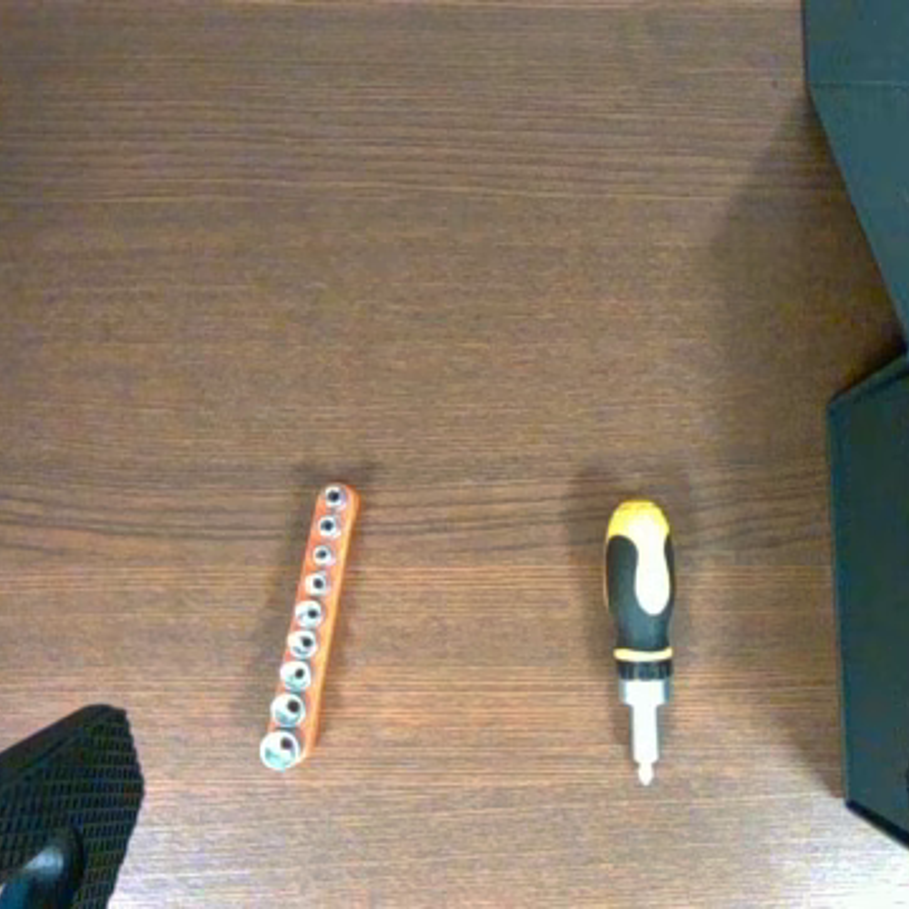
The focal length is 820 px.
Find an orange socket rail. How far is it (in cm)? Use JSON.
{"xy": [301, 690], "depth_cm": 34.4}
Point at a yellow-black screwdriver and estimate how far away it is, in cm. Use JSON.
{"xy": [637, 531], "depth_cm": 34.5}
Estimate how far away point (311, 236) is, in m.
0.394
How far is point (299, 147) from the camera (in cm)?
40.1
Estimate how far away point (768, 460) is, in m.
0.382
